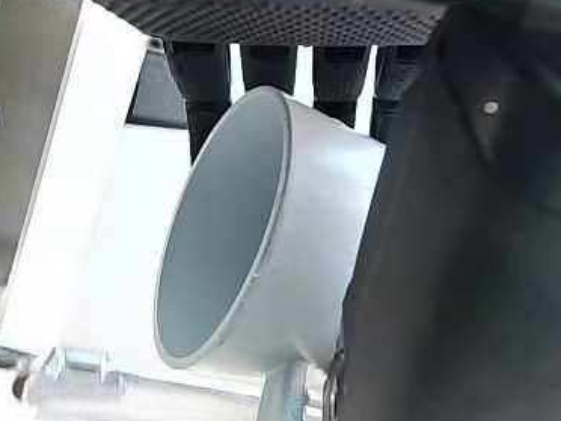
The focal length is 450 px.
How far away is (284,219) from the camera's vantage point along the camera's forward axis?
0.093 m

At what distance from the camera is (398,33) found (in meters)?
0.080

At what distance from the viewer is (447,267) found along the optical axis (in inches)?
2.07

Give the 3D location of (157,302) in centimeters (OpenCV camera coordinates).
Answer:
(-3.8, 2.9, 14.6)

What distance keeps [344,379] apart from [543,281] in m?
0.037

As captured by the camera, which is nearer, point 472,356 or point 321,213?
point 472,356

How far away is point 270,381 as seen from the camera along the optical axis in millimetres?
104

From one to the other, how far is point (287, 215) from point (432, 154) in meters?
0.045

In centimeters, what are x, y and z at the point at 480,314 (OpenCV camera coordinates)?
(2.4, 1.2, 5.2)

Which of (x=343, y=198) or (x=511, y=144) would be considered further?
(x=343, y=198)

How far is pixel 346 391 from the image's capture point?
73 mm

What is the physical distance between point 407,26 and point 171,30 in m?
0.047

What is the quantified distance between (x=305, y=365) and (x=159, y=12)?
0.078m

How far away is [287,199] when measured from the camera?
94mm

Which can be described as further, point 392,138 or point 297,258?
point 297,258

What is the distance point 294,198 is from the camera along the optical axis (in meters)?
0.095

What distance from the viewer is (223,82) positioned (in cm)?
13.5

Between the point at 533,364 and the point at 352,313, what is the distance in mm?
25

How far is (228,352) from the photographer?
101 millimetres

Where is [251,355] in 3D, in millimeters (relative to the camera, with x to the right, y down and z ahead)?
(-6, 32, 101)
